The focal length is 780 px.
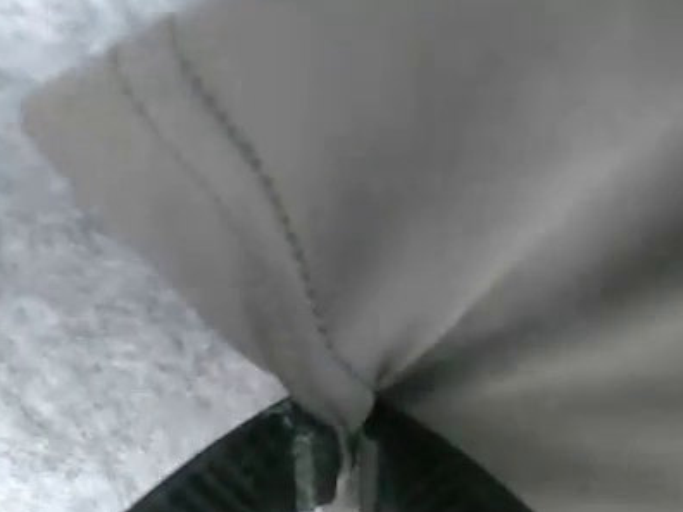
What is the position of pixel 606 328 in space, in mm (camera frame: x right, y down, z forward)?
(35, 10, 100)

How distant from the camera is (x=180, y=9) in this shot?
0.087m

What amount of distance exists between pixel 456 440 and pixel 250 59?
65mm

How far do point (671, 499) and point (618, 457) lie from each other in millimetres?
14

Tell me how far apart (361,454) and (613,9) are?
0.072 metres

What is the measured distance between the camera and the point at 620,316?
99 millimetres

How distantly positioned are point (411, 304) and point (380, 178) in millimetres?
19

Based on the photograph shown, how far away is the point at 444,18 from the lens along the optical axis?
0.081 meters

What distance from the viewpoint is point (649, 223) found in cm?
9.2

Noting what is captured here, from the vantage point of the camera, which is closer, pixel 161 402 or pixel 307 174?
pixel 307 174

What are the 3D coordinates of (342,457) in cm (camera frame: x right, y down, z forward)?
(0.0, 3.2, 12.3)

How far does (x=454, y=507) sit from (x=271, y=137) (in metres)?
0.052

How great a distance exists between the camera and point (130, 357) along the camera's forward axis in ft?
0.405

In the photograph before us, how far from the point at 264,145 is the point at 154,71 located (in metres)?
0.014

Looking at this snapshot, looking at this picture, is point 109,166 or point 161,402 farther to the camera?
point 161,402

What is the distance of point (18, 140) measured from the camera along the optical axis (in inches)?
4.00

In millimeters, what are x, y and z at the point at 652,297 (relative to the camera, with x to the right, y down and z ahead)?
(40, 5, 96)

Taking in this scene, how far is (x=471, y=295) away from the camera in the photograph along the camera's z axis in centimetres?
10.2

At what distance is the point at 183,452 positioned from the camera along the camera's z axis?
5.36 inches

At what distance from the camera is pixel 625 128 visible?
84mm
